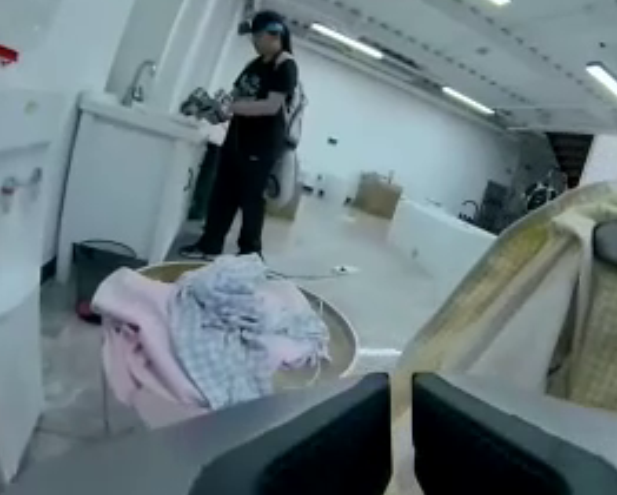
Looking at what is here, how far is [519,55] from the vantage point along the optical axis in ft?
10.70

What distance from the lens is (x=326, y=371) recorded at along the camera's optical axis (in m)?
0.73

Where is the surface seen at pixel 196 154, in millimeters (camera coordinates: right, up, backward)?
(-607, 481, -1878)

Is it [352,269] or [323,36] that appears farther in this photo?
[323,36]

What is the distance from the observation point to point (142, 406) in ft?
1.94

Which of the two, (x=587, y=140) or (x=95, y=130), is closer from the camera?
(x=95, y=130)

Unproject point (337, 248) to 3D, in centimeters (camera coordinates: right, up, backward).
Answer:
(26.6, -1.4, -329.9)

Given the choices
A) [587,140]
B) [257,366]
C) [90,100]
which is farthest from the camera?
[587,140]

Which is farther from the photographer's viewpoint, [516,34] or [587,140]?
[587,140]

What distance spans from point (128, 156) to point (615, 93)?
164.41 inches

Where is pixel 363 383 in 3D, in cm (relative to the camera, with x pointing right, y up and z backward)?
(1.5, -4.0, -10.1)

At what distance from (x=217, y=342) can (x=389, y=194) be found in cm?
445.6

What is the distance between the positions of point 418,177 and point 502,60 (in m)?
2.02

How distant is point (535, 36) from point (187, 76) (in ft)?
12.07

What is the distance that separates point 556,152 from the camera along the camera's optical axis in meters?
4.09

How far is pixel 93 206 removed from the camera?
1.44 m

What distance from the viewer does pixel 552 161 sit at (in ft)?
13.71

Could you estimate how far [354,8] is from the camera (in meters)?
4.12

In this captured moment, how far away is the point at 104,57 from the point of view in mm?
1374

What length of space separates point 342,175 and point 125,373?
15.016ft

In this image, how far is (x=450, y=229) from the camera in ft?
10.37

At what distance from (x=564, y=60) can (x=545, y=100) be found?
3.569ft

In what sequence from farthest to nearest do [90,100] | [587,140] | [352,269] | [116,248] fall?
[587,140], [352,269], [116,248], [90,100]
